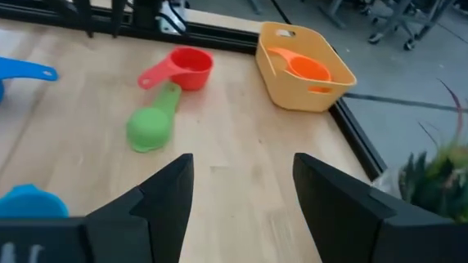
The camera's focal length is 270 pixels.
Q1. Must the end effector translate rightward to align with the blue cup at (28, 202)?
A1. No

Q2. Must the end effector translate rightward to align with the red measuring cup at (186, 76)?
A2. No

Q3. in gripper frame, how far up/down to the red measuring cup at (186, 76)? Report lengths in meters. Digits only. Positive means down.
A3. 0.030

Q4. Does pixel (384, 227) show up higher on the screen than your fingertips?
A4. No

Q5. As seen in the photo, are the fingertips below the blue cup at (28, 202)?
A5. No

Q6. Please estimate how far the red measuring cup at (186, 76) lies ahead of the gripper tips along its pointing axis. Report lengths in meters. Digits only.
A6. 0.326

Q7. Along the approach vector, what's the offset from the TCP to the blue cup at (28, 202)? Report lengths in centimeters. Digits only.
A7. 10.2

